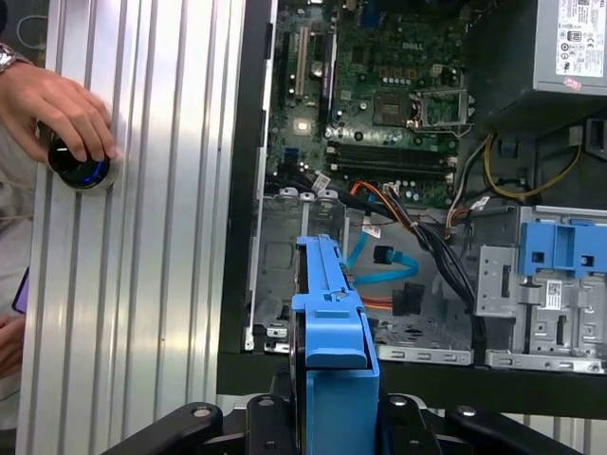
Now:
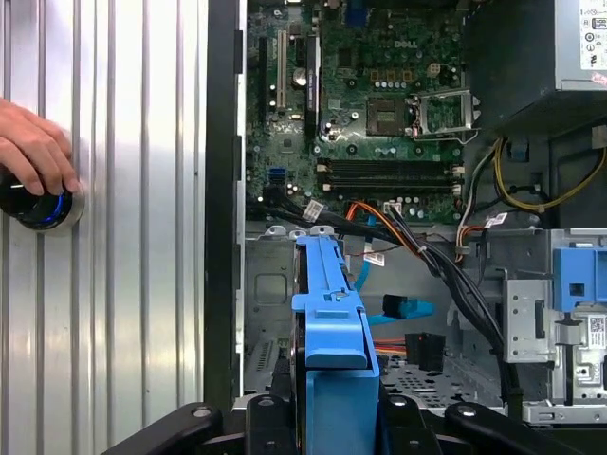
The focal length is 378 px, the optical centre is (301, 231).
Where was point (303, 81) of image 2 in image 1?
[320, 73]
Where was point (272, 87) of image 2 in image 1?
[292, 77]
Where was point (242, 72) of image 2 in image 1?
[270, 59]
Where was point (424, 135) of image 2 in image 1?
[423, 127]
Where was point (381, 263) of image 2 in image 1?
[377, 236]
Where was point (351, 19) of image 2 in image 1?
[365, 21]
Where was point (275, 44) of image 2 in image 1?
[297, 38]
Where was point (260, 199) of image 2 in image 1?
[275, 174]
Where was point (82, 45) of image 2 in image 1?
[127, 30]
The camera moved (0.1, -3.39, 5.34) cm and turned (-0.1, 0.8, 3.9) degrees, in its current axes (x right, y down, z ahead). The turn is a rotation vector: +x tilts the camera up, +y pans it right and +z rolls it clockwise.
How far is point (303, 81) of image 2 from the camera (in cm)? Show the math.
Same point in image 1: (320, 73)
Lens distortion: small
With the camera's turn undone = (320, 73) rotated by (0.1, -0.8, -3.9) degrees = (304, 72)
Shift in y = 72 - 81 = -9 px, too small to triangulate
Depth ≈ 40.5 cm
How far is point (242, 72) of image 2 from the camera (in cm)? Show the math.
Same point in image 1: (270, 59)
Lens distortion: small
With the camera's turn undone = (270, 59) rotated by (0.1, -0.8, -3.9) degrees = (253, 61)
Shift in x = 253 - 242 = 11 px
Pixels from centre = 253 - 301 = -48 px
Depth = (focal length × move right - pixels from centre × move ahead) / shift = (378 × 0.1 - (-48) × 5.34) / 11 = (37.8 - (-256.32)) / 11 = 294.12 / 11 = 26.7 cm
